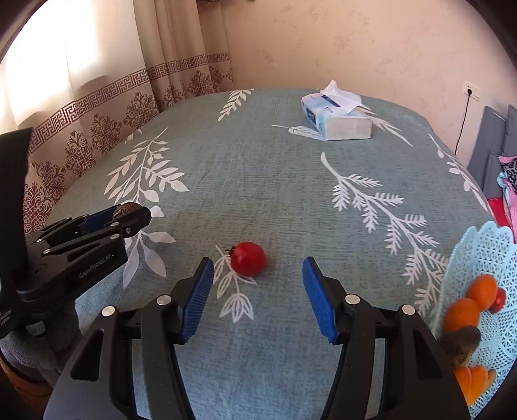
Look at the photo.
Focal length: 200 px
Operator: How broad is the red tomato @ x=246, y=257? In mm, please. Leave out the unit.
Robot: 28
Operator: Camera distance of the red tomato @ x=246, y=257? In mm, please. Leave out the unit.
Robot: 153
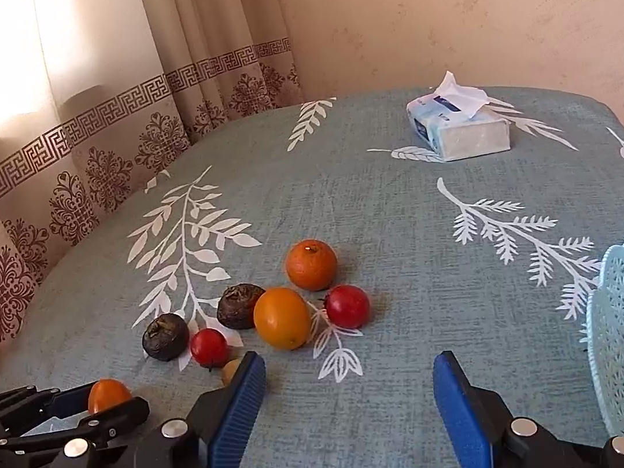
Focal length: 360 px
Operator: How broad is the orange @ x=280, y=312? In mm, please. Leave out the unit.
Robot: 38
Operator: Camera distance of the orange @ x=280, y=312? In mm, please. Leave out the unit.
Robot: 223
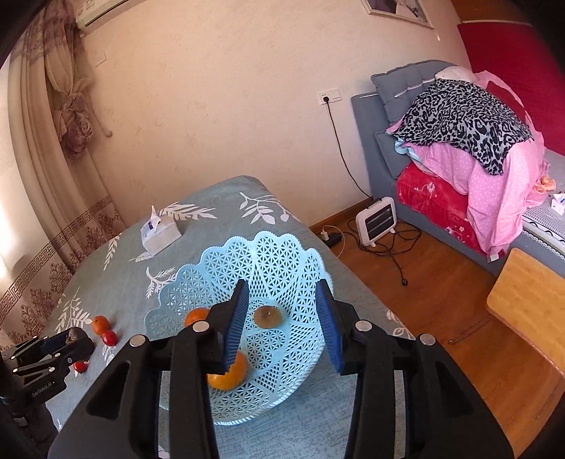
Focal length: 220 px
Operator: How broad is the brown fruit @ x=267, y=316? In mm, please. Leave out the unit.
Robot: 29
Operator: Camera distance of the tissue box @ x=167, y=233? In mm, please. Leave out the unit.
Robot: 460
